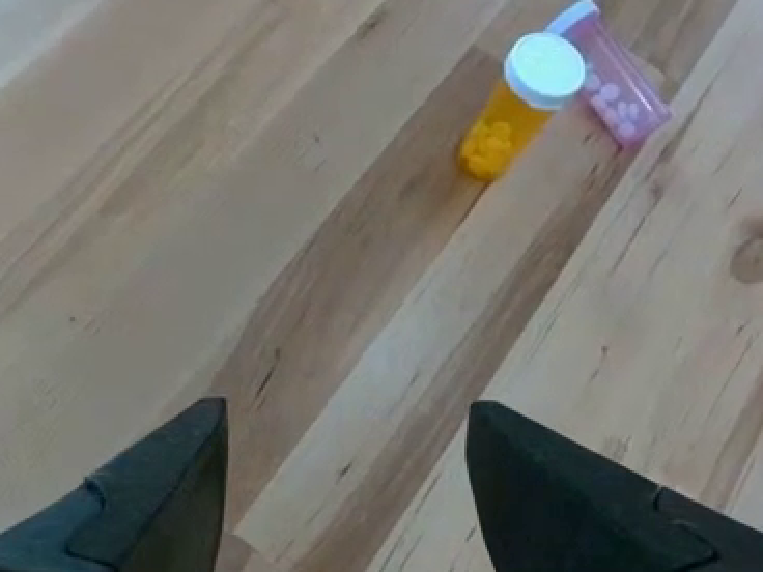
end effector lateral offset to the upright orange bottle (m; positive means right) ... +0.066
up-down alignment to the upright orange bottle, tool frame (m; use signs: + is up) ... +0.044
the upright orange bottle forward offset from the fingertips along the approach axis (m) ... 0.156
